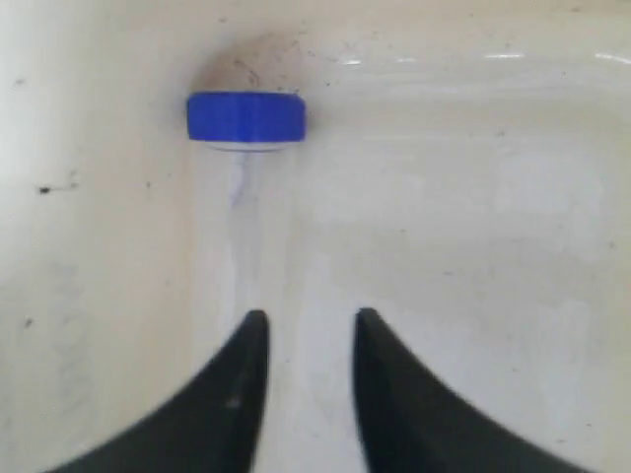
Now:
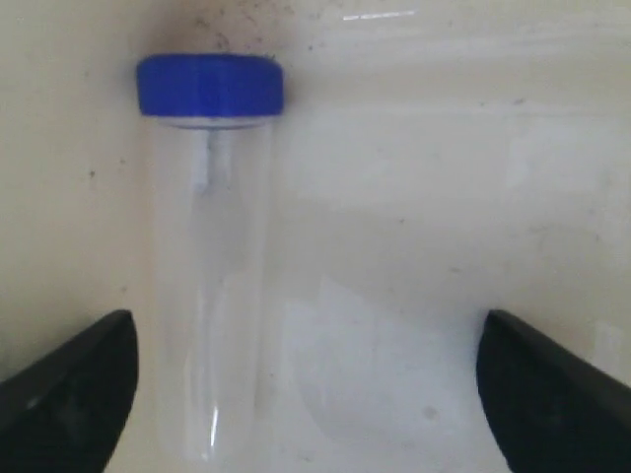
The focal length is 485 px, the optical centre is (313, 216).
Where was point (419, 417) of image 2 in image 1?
hidden
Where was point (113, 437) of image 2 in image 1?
on the gripper
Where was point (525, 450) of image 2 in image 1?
on the gripper
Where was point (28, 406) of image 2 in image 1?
on the gripper
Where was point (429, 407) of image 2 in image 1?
hidden
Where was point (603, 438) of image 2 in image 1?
on the gripper
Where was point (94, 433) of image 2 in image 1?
on the gripper
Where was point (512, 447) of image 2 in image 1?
on the gripper
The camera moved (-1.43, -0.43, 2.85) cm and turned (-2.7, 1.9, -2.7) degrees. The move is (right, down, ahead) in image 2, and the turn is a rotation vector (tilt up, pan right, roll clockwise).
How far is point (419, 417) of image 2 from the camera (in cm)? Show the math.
In image 1: hidden, so can't triangulate
Depth ~ 12.7 cm
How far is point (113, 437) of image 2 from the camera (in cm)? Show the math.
In image 1: it moves with the camera, so can't triangulate
Depth ~ 10.6 cm
